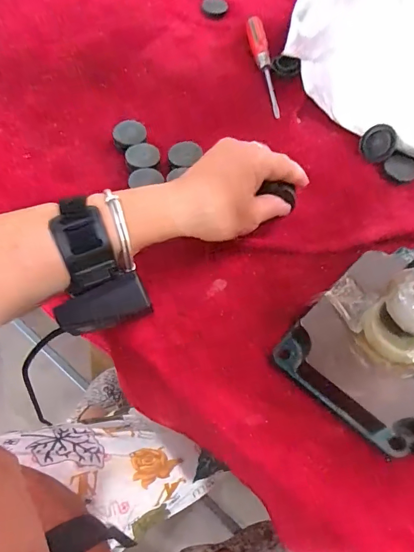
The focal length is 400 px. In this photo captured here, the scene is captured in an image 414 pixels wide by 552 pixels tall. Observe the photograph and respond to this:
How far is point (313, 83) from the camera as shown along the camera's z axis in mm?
495

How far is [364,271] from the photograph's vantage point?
33.0 centimetres

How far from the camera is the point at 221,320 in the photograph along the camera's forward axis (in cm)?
35.1

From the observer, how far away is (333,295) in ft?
1.038

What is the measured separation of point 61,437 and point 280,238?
1.011ft

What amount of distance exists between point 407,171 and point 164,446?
385mm

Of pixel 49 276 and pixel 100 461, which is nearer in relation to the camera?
pixel 49 276

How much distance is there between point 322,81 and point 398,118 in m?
0.131

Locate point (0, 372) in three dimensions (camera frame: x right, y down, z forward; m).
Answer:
(-0.594, 0.277, 1.074)

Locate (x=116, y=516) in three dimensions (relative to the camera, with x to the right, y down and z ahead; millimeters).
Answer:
(-97, 255, 381)

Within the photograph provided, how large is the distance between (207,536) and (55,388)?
603 mm

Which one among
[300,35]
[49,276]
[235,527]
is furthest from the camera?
[235,527]

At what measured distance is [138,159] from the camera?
41.0 cm

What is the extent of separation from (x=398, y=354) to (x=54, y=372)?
1.053 metres

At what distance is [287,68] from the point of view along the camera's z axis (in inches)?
20.02

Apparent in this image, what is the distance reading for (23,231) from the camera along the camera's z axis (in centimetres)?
27.6

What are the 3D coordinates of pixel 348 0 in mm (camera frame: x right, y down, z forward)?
(125, -242, 434)

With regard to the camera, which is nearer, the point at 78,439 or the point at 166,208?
the point at 166,208

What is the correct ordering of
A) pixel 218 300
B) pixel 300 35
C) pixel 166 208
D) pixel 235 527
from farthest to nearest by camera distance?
1. pixel 235 527
2. pixel 300 35
3. pixel 218 300
4. pixel 166 208

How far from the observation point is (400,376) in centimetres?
28.3

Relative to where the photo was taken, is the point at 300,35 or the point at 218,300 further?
the point at 300,35

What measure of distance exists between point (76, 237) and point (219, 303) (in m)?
0.132

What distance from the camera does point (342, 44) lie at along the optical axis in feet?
1.536
